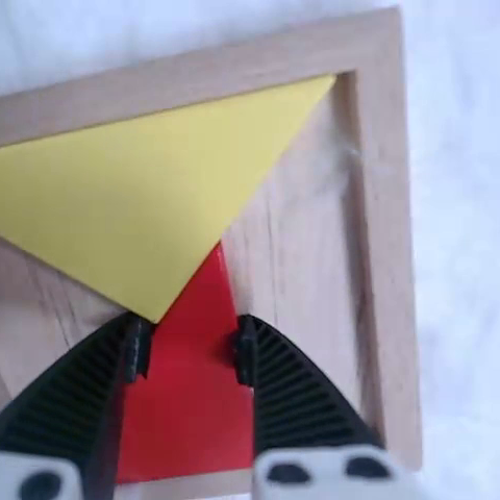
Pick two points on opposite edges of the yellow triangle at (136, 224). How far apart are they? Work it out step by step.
True span: about 5.9 cm
Opposite edges: (114, 123), (157, 319)
Span in the image = sqrt((157 - 114)^2 + (319 - 123)^2) = 201 px
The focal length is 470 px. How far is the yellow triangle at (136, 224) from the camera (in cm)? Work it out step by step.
Distance = focal length * true span / span in the image = 470 * 5.9 / 201 = 13.8 cm
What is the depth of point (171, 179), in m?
0.126
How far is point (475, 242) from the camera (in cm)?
13.1
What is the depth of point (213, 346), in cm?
14.8
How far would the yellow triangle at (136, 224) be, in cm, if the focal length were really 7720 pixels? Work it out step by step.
Distance = focal length * true span / span in the image = 7720 * 5.9 / 201 = 226.6 cm
